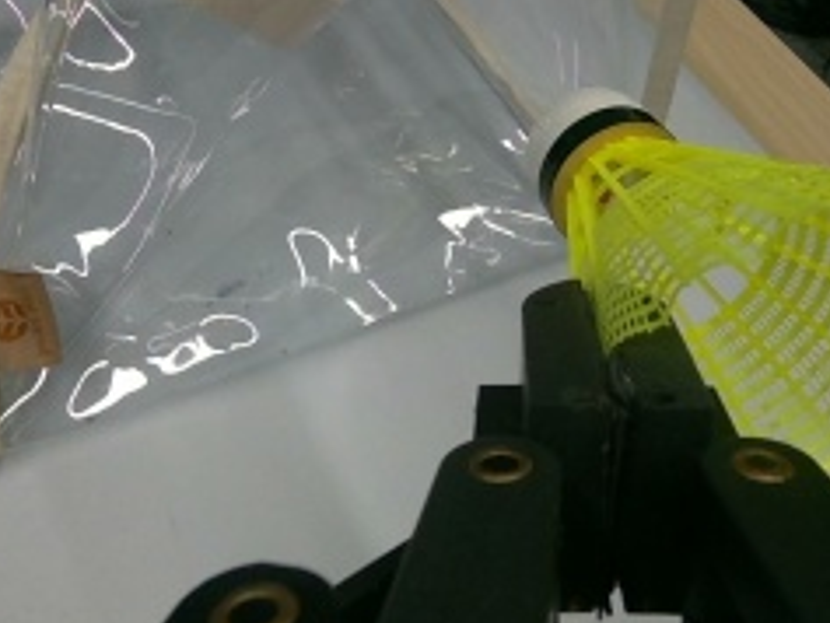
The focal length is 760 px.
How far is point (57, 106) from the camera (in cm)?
30.7
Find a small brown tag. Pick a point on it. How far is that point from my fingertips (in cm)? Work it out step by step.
Where the fingertips would meet: at (584, 343), depth ~ 11.2 cm
Small brown tag: at (22, 316), depth ~ 23.4 cm
Ahead = object depth - fingertip depth = 23.4 - 11.2 = 12.2 cm
Right of the fingertips ~ -16.4 cm
Down from the fingertips ~ -0.1 cm
Straight-line distance = sqrt(ahead**2 + right**2 + down**2) = sqrt(12.2**2 + (-16.4)**2 + (-0.1)**2) = 20.4 cm
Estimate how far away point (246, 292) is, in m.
0.28
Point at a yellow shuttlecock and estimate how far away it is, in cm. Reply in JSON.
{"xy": [828, 274], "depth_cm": 10.5}
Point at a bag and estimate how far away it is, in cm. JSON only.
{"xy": [211, 78], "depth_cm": 33.4}
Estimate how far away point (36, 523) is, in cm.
22.8
